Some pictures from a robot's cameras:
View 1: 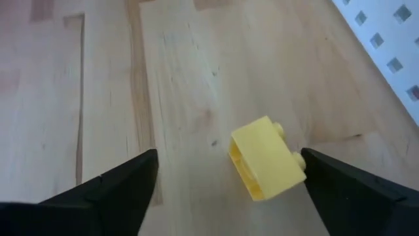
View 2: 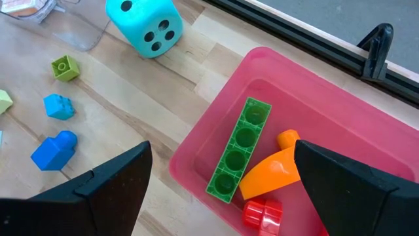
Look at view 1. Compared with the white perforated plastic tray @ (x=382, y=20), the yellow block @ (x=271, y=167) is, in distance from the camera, closer.
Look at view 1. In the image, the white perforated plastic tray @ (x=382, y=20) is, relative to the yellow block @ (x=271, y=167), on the right.
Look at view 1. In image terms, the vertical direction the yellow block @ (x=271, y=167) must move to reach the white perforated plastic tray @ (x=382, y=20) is up.
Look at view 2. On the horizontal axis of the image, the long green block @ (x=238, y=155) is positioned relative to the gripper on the right.
